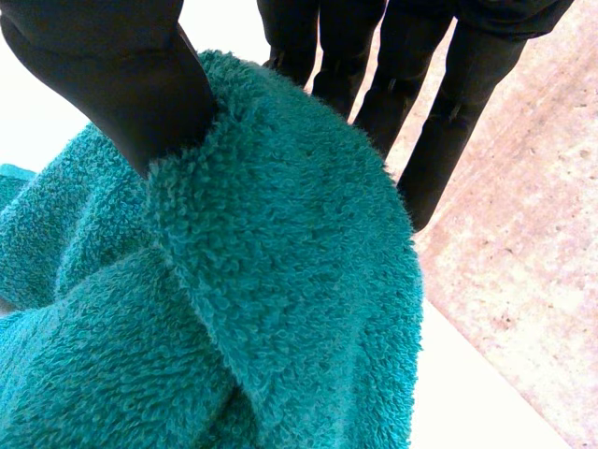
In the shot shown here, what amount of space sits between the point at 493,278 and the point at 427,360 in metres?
0.238

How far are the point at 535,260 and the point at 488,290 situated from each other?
0.091 m

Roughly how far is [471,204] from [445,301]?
0.617 ft

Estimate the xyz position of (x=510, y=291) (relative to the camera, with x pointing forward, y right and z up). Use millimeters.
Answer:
(625, 367, -120)

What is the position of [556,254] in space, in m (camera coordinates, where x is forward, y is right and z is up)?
(0.588, 0.421, -0.054)

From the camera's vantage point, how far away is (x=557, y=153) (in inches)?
23.56

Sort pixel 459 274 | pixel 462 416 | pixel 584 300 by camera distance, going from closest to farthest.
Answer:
pixel 462 416
pixel 584 300
pixel 459 274

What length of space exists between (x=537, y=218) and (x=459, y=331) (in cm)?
24.0

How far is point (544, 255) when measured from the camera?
0.598 metres

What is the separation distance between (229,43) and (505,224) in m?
0.712

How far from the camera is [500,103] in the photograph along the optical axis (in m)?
0.658

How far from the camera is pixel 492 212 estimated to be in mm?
652

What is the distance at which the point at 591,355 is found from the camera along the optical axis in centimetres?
55.1

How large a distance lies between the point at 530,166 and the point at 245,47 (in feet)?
2.211

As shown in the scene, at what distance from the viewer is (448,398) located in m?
0.449

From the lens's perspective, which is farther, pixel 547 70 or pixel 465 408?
pixel 547 70

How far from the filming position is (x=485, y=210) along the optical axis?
0.660m

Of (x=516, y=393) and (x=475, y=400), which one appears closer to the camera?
(x=475, y=400)

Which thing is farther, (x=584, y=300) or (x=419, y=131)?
(x=419, y=131)

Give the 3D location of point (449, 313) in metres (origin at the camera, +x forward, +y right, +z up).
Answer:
(0.683, 0.287, -0.172)

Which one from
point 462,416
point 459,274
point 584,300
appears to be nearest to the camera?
point 462,416

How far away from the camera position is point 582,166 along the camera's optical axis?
1.889ft

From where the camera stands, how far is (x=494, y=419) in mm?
480
